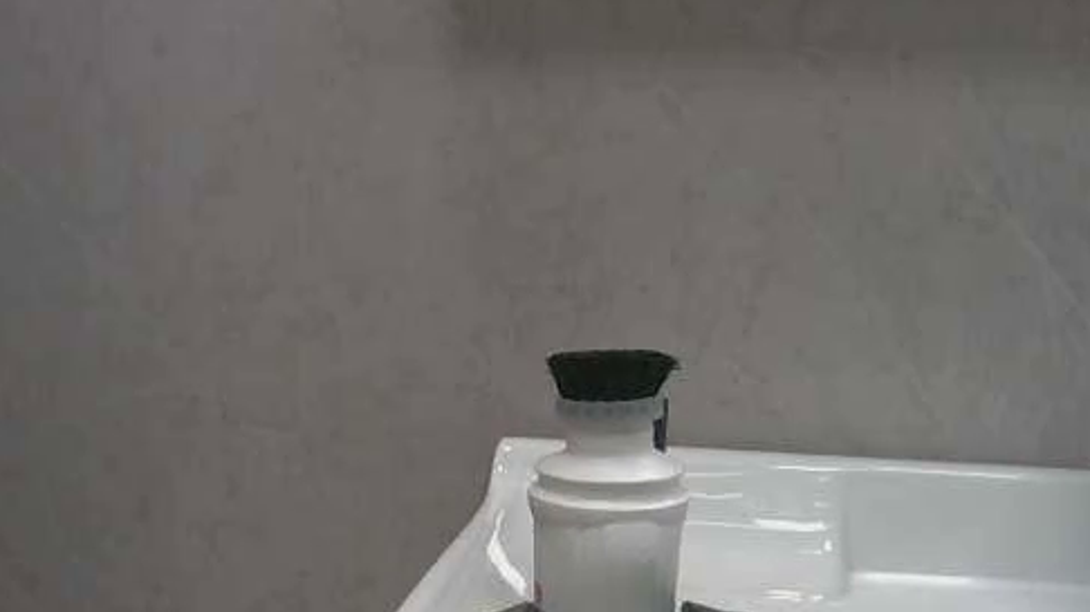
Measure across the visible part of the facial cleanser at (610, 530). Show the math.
True size ≈ 3.5 cm
Edges: (534, 530), (682, 530)
Apparent size = 682 - 534 = 148 px
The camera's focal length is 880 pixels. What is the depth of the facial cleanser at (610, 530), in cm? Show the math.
Depth = focal length * true size / apparent size = 880 * 3.5 / 148 = 20.8 cm
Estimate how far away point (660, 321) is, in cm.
57.2
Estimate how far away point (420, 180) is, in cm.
57.6
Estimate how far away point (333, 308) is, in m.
0.596
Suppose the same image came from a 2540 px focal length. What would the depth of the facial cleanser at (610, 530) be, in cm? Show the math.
Depth = focal length * true size / apparent size = 2540 * 3.5 / 148 = 60.1 cm
